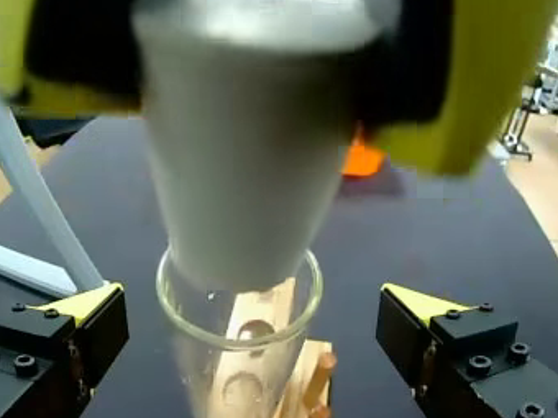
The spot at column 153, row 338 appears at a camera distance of 0.247 m.
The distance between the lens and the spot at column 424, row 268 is 0.326 m.
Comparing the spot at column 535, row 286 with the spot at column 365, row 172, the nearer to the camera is the spot at column 535, row 286.
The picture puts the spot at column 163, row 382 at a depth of 0.220 m.
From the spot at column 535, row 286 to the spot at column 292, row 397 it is 0.289 m.
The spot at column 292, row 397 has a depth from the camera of 0.208 m.
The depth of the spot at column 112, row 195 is 0.374 m.
